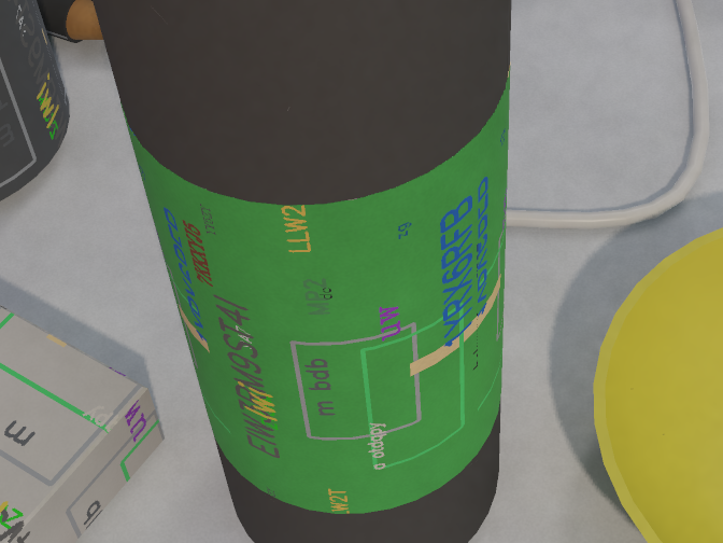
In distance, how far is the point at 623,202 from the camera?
0.43 meters

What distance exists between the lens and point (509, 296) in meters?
0.41

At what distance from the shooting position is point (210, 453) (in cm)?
38.1

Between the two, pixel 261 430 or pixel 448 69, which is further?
pixel 261 430

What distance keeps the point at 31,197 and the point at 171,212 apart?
209 millimetres

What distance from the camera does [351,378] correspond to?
0.908ft

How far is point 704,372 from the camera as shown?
377 millimetres

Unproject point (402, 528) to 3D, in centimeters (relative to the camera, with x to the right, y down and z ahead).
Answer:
(1.0, 6.3, 33.0)

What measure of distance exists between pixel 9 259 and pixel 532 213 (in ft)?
0.56

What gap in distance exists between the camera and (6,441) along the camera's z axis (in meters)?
0.35

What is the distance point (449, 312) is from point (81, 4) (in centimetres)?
26.7

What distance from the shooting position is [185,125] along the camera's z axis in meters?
0.23

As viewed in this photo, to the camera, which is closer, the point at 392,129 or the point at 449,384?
the point at 392,129

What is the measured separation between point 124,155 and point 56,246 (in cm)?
4.4

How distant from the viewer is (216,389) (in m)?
0.30

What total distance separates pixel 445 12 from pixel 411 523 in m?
0.15

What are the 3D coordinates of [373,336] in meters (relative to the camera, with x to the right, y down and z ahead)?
(0.002, 0.013, 0.267)

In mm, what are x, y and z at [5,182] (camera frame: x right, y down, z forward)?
(-117, -29, 438)

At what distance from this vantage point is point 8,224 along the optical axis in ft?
1.45

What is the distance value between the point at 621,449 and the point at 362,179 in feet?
0.47
